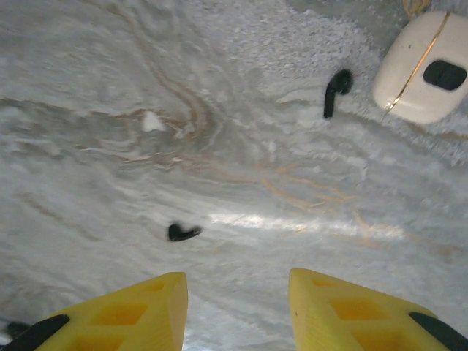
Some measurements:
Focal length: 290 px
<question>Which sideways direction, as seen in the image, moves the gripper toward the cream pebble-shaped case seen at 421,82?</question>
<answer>right</answer>
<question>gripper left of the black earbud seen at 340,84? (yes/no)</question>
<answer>Yes</answer>
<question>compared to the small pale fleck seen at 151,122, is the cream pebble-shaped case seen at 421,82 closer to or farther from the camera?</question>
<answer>closer</answer>
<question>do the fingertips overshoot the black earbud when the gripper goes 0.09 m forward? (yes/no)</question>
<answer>No</answer>
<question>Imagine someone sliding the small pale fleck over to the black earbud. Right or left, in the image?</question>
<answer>right</answer>
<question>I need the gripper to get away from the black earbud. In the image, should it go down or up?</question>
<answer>down</answer>
